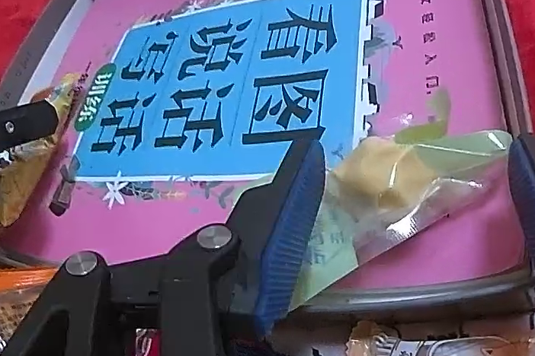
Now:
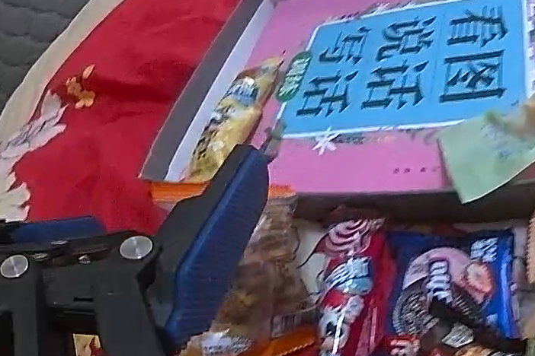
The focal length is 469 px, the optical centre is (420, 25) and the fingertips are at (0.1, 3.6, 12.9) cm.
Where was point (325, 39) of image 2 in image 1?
[132, 47]
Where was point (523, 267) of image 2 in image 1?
out of view
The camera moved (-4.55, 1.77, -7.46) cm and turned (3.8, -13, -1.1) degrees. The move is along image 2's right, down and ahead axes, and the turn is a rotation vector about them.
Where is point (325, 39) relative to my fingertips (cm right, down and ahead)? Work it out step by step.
Match in image 1: (132, 47)
Lens distortion: too large to triangulate
Depth: about 35.9 cm
Right of the camera = (x - centre x) * depth / focal length = (325 - 420) * 35.9 / 469 = -7.3 cm
Down from the camera = (y - centre y) * depth / focal length = (39 - 25) * 35.9 / 469 = 1.1 cm
From the fingertips = (right, down, depth) - fingertips = (-7.3, 1.1, 35.9) - (0.1, 3.6, 12.9) = (-7.4, -2.5, 23.0) cm
Between the fingers? no
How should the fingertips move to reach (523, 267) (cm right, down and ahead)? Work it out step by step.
Match in image 1: out of view, so can't triangulate
Depth: about 17.0 cm
Right of the camera: about 4.2 cm
Down from the camera: about 9.9 cm
From the fingertips = (right, down, depth) - fingertips = (4.2, 9.9, 17.0) - (0.1, 3.6, 12.9) = (4.1, 6.3, 4.1) cm
Between the fingers? no
